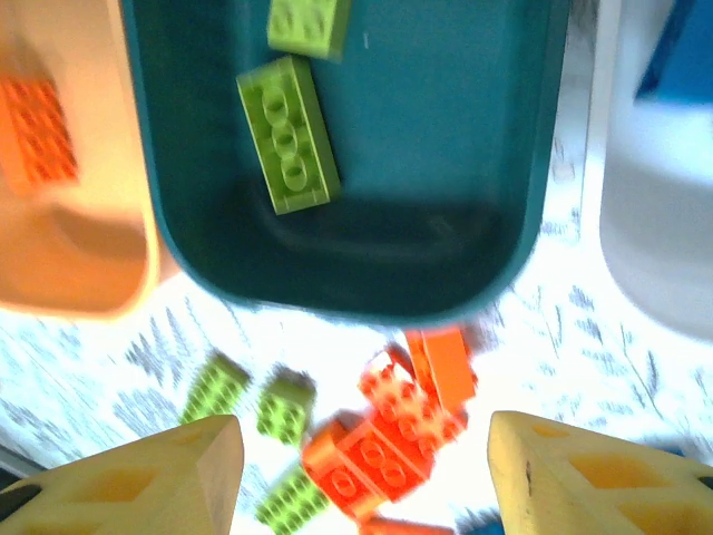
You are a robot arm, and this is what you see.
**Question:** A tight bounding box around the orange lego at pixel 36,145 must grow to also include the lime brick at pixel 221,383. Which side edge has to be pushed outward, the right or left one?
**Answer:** right

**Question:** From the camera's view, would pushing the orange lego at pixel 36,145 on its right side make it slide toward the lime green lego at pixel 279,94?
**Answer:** no

